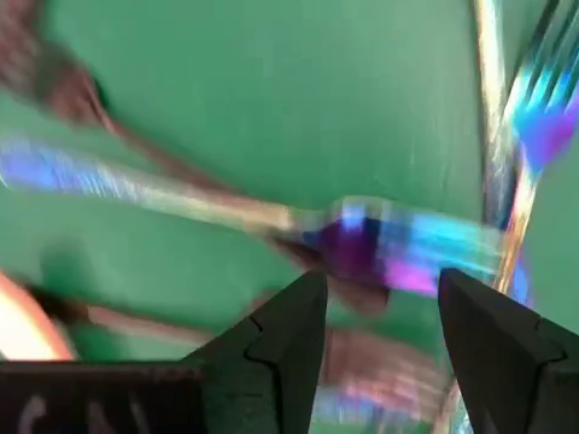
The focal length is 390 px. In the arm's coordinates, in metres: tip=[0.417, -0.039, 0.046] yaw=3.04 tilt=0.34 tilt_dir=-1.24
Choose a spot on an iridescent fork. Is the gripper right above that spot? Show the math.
Iridescent fork: pixel (376, 235)
Going straight down, the gripper lands at: (386, 258)
Error right in the picture ≈ -0.004 m
Error up in the picture ≈ 0.010 m
Picture right, in the arm's axes = (cos(yaw), sin(yaw)) = (cos(3.04), sin(3.04)) = (-0.995, 0.101)
Picture up, in the arm's axes = (-sin(yaw), cos(yaw)) = (-0.101, -0.995)
Move = error right × picture right + error up × picture up = -0.004 × (-0.995, 0.101) + 0.010 × (-0.101, -0.995) = (0.003, -0.010) m
Goal = tip + move = (0.417, -0.039) + (0.003, -0.010) = (0.420, -0.049) m
Length of the move = √(0.003² + (-0.010)²) = 0.010 m
Lined up (within 0.02 m)? 0.010 < 0.02, so yes
